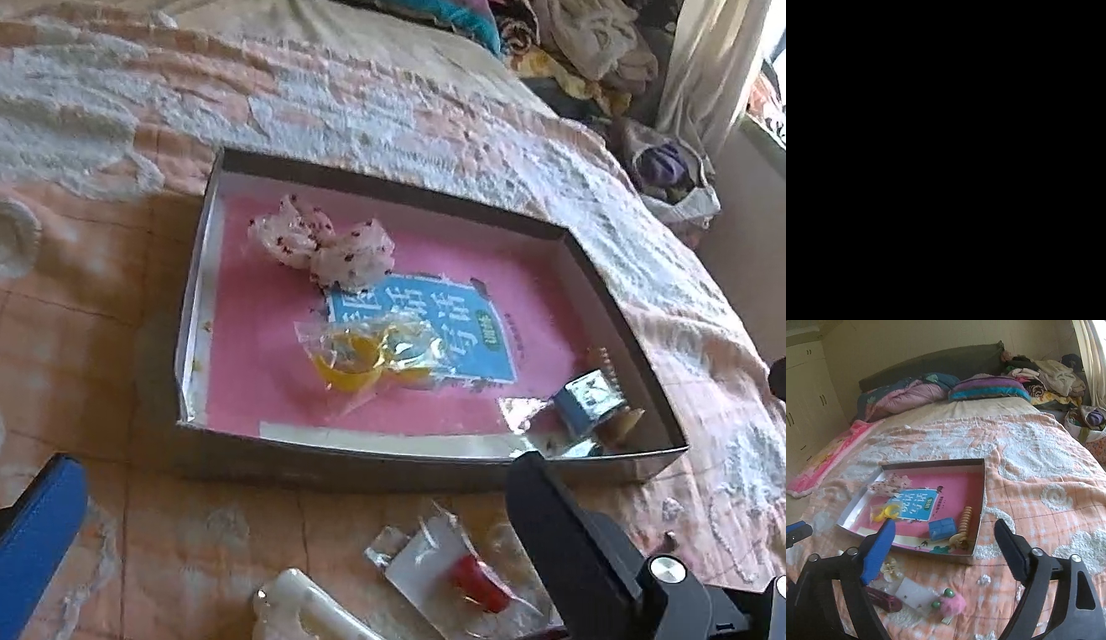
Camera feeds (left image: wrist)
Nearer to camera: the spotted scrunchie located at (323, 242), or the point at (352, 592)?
the point at (352, 592)

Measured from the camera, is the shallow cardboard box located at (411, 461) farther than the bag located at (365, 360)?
no

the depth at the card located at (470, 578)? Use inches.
8.2 inches

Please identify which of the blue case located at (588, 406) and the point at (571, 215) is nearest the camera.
the blue case located at (588, 406)

